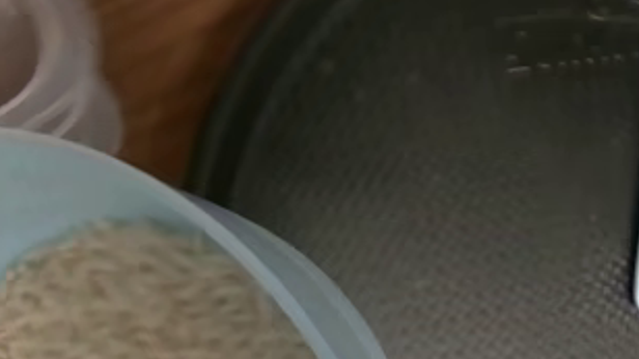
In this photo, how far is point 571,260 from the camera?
26.2 centimetres

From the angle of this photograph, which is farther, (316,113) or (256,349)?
(316,113)

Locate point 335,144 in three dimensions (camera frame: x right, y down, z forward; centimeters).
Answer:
(0.7, -1.3, 26.4)

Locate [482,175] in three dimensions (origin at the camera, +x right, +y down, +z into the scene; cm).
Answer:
(6.5, -0.2, 26.5)

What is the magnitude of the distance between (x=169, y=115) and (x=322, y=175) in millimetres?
61

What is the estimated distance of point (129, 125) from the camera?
0.865 feet

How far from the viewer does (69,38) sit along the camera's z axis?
0.166 meters

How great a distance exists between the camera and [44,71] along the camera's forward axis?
0.164 meters

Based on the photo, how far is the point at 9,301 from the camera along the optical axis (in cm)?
13.3

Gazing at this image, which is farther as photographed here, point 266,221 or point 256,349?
point 266,221

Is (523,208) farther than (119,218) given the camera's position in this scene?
Yes

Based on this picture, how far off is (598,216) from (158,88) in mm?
180

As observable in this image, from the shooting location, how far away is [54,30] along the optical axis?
166 mm

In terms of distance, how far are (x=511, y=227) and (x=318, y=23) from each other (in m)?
0.109

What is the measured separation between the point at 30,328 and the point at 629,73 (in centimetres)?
24.5

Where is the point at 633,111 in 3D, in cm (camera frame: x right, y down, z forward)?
(13.2, -2.9, 27.3)

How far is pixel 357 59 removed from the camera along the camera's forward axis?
0.882 ft

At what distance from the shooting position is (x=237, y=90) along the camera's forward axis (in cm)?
25.7

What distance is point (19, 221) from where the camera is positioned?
0.131 metres

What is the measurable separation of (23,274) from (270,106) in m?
0.141

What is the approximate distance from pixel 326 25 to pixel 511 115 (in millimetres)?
81
